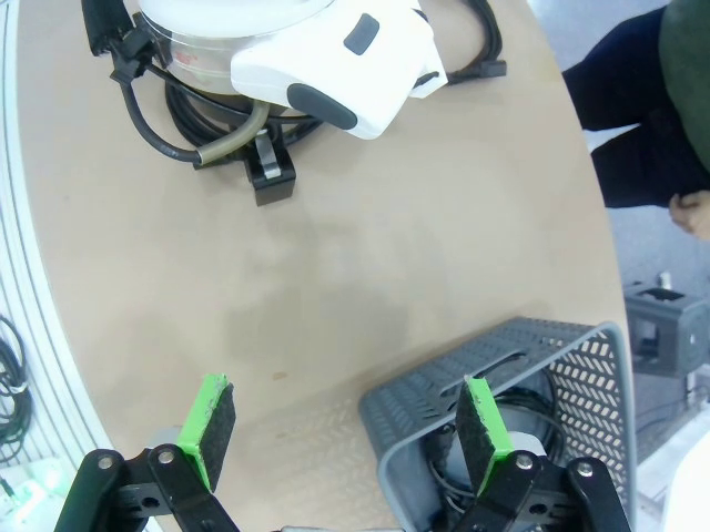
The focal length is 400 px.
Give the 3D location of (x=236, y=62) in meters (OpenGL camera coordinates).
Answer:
(-0.045, 0.080, -0.133)

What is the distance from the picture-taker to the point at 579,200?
402 millimetres

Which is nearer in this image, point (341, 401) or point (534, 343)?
point (534, 343)

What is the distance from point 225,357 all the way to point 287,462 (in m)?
0.120

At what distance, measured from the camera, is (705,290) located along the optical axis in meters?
1.552

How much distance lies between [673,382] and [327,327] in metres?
2.061

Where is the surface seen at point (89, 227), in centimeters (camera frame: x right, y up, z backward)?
(-24.7, 4.4, -31.5)

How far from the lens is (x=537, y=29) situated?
38.6cm

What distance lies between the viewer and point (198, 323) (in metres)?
0.339

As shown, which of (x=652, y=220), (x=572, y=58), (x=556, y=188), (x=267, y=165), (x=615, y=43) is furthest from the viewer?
(x=652, y=220)

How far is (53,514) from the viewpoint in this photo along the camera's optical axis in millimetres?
405

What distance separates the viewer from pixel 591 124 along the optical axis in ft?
2.363

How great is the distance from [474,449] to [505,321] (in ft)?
1.011

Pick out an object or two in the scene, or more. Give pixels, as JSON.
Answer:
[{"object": "dark cable", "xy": [520, 411]}]

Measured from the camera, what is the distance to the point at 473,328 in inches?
15.17

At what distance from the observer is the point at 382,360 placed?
14.57 inches

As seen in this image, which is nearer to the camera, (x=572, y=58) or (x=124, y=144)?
(x=124, y=144)

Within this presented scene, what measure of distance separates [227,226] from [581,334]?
0.307m
